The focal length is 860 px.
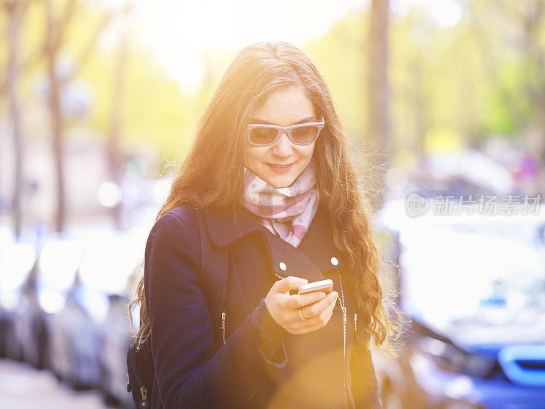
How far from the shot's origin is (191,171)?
2.30 metres

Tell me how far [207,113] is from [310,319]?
0.71 metres

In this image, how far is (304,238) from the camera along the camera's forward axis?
2.31 m

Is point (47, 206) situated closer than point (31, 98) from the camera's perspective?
No

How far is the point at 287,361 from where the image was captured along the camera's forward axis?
217cm

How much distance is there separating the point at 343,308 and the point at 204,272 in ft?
1.34

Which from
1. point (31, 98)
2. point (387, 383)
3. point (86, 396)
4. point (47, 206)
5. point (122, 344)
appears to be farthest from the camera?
point (47, 206)

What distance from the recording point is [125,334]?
700cm

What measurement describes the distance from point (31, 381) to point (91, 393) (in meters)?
1.26

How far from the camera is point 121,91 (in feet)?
75.6

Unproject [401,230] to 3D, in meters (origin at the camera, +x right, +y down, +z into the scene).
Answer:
(0.91, 0.18, 6.08)

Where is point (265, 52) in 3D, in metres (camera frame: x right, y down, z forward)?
(-0.02, -0.41, 2.30)

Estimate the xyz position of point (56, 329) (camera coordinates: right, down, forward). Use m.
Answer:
(-2.34, 1.36, 9.30)

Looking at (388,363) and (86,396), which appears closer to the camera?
(388,363)

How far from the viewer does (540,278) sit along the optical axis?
590 centimetres

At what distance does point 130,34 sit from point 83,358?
13665mm

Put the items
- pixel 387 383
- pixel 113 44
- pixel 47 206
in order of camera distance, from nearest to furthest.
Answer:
pixel 387 383 → pixel 113 44 → pixel 47 206

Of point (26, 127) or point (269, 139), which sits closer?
point (269, 139)

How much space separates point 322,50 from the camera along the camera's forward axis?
98.1 feet

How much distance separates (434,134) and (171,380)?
60608 mm

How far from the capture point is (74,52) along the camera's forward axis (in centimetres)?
2259

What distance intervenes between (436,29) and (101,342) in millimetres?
30297

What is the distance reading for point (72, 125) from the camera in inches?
1456
